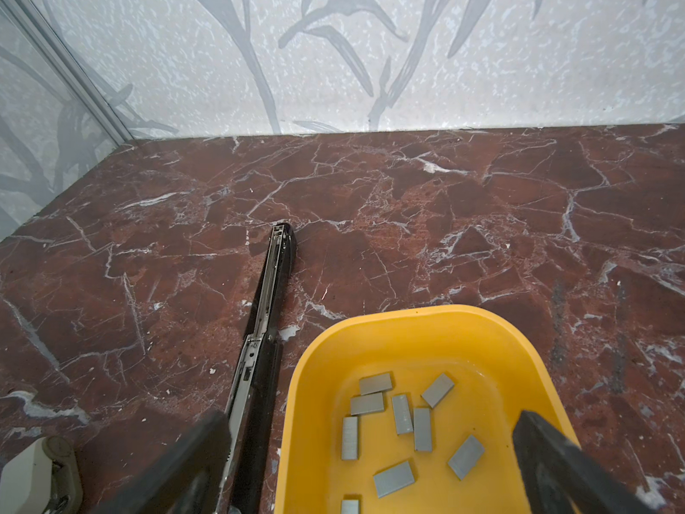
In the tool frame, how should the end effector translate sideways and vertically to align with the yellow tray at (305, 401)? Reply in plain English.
In the end effector's frame, pointing the fingers straight at the yellow tray at (305, 401) calls for a shift of 0.041 m to the left and 0.085 m down.
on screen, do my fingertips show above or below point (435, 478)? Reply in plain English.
The fingertips appear above point (435, 478) in the frame.
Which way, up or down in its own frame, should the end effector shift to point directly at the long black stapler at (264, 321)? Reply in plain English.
In gripper coordinates, pointing straight at the long black stapler at (264, 321) requires the gripper to move down.
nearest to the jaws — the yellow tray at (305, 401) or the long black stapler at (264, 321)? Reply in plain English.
Weighing the yellow tray at (305, 401) against the long black stapler at (264, 321), the one closer to the hand is the yellow tray.
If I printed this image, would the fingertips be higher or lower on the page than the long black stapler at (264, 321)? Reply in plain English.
In the image, the fingertips appear lower than the long black stapler at (264, 321).
